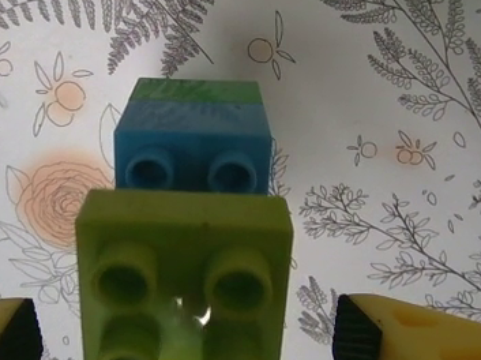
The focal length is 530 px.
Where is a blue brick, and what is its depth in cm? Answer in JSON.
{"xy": [194, 149], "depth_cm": 10.7}
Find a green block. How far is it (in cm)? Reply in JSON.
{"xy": [184, 315], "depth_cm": 8.7}
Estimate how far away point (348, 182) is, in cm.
19.0
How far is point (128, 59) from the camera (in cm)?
17.9
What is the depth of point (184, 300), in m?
0.086
